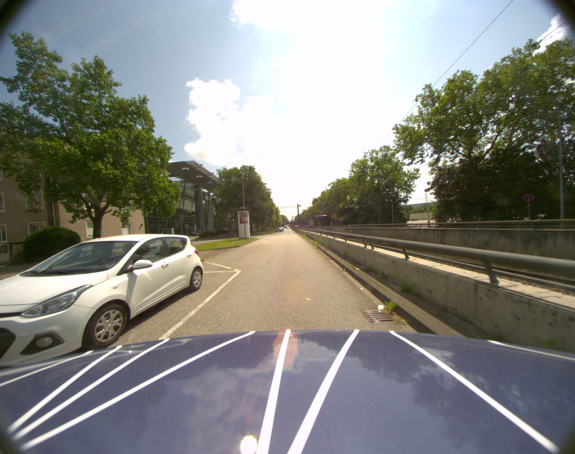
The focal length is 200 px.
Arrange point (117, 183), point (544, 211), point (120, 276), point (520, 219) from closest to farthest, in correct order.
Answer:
point (120, 276) < point (117, 183) < point (544, 211) < point (520, 219)

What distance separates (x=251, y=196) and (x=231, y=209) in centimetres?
641

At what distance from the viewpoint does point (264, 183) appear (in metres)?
51.4

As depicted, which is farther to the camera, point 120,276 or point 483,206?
point 483,206

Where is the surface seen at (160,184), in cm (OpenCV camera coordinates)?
(-1126, -389, 1779)

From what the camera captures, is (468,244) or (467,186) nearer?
(468,244)

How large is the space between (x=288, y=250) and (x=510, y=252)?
11469 millimetres

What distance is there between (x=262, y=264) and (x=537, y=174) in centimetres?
2404

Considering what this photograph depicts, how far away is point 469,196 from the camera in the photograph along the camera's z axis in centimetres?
2214

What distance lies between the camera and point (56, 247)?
16.5 meters

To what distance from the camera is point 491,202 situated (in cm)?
2090

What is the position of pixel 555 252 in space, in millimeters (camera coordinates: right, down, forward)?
(10500, 911, 7957)

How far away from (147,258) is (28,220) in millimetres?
26488

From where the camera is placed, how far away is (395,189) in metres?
40.7

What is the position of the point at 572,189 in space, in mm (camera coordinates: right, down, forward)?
(22028, -3085, 15682)

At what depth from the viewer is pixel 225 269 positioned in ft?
27.1

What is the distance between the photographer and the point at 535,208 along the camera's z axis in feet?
56.2

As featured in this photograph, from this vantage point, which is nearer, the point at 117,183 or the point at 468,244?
the point at 468,244

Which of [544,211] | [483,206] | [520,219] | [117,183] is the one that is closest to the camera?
[117,183]

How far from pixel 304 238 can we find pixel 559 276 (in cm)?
1954

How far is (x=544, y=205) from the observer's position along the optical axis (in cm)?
1644

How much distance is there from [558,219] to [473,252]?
11922 millimetres

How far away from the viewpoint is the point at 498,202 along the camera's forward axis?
66.8 feet
